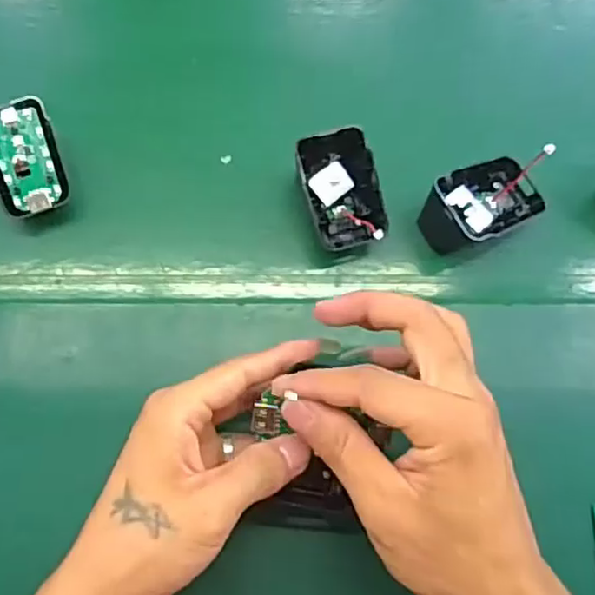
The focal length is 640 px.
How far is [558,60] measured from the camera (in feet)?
1.533

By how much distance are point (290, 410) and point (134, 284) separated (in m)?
0.137

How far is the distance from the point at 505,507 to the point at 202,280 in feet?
0.653

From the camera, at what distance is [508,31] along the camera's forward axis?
48.5 cm

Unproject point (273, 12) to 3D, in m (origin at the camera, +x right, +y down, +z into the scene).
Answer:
(-0.025, -0.245, 0.531)

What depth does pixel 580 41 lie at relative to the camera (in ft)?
1.519

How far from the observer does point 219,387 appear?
293 millimetres

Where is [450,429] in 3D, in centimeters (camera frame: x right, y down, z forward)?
(5.5, 4.9, 26.0)

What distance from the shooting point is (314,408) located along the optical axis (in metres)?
0.289

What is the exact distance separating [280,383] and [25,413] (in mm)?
159

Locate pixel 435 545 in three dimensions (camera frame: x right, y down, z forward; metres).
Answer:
(0.049, 0.094, 0.263)

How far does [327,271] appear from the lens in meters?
0.392

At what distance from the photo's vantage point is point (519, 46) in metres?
0.481

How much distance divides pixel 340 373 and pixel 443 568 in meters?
0.082

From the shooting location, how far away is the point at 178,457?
11.06 inches

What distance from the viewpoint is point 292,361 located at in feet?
1.018

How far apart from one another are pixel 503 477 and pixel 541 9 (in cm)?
36.1

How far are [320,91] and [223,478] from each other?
368 mm
